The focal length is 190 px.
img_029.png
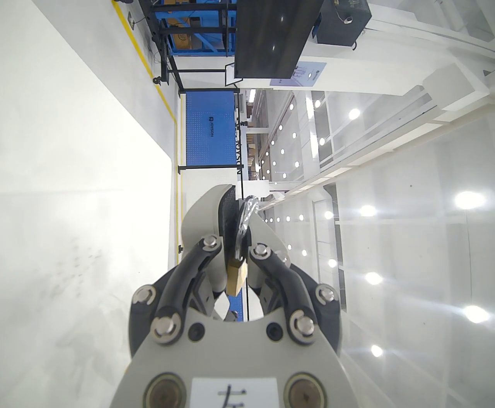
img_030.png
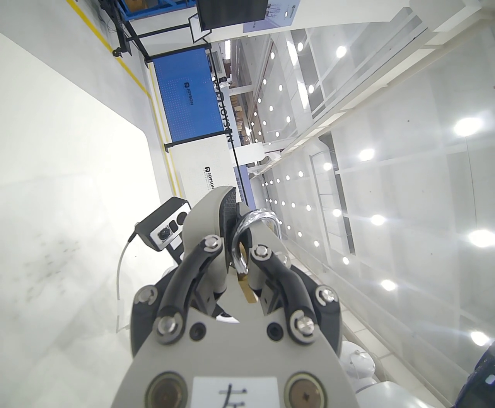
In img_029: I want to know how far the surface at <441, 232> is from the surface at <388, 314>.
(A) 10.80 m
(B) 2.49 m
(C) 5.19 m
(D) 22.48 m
(B) 2.49 m
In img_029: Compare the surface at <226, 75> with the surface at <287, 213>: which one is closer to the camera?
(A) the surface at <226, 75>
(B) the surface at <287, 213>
(A) the surface at <226, 75>
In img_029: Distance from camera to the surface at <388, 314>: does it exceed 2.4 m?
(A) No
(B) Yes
(B) Yes
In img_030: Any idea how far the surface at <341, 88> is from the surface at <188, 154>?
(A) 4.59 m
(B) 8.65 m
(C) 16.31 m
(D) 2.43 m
(A) 4.59 m
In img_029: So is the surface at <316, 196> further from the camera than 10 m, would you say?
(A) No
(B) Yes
(A) No
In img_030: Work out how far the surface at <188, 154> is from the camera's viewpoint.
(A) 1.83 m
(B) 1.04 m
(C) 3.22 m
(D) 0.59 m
(C) 3.22 m
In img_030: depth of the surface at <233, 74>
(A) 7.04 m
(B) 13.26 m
(A) 7.04 m
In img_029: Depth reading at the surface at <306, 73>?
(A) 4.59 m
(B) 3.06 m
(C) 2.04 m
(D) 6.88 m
(B) 3.06 m
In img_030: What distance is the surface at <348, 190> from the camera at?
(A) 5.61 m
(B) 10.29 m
(A) 5.61 m
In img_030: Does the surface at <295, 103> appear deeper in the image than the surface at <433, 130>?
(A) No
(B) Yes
(B) Yes
